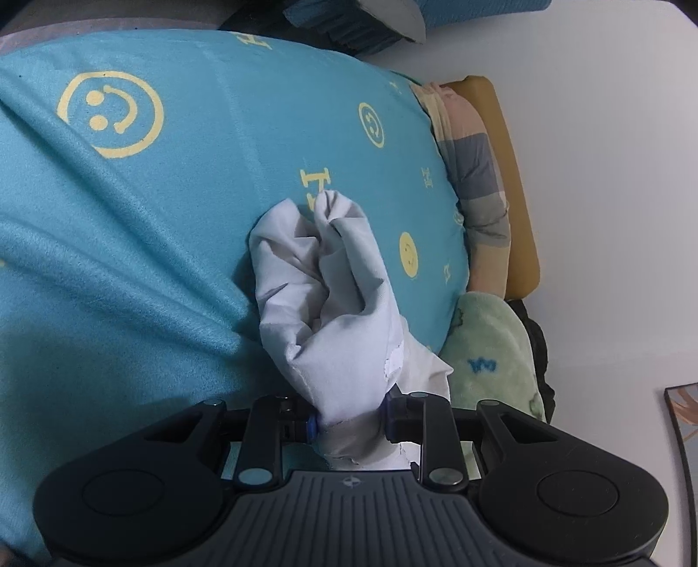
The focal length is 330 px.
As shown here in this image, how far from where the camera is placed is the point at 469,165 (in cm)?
72.0

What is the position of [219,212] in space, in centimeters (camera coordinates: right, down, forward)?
(-9.2, -6.4, 20.6)

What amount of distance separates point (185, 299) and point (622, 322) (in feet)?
5.124

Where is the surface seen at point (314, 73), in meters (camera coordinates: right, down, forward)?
(-0.046, -0.283, 0.323)

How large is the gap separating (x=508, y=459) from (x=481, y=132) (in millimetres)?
869

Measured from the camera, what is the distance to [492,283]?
84.4 centimetres

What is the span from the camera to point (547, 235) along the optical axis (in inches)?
43.15

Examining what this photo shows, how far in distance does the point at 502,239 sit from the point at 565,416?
735 mm

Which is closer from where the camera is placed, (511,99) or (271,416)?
(271,416)

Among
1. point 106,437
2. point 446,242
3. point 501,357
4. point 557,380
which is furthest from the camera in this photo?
point 557,380

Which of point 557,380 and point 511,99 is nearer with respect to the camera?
point 511,99

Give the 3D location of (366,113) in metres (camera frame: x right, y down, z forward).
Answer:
(0.022, -0.280, 0.418)

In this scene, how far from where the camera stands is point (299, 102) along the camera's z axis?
0.959 ft

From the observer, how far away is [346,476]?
6.2 centimetres

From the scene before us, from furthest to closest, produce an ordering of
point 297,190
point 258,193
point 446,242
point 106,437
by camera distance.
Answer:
point 446,242
point 297,190
point 258,193
point 106,437

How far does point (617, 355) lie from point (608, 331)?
0.130 metres

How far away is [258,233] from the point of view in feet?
0.688

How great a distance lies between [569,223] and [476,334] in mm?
849

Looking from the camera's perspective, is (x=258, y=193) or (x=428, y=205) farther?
(x=428, y=205)

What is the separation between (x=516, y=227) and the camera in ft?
3.436

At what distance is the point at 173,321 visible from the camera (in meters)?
0.157

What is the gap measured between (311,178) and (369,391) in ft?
0.781

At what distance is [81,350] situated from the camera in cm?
11.9
